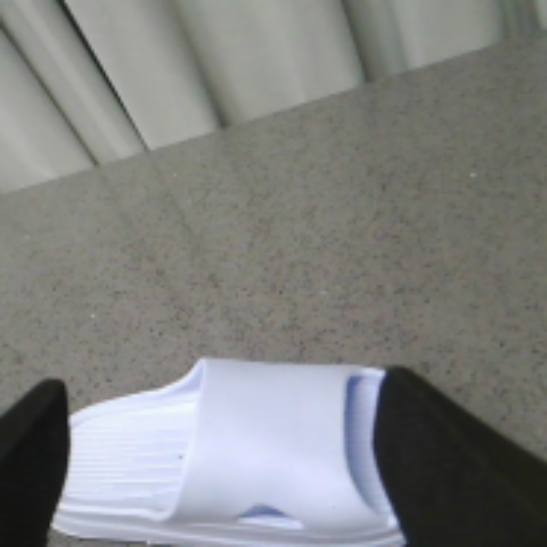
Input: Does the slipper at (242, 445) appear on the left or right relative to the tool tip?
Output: Right, I think.
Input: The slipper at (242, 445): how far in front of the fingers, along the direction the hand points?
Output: I'd say 12.3cm.
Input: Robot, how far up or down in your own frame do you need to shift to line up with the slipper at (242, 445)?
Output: Moving 10.7cm down aligns it.
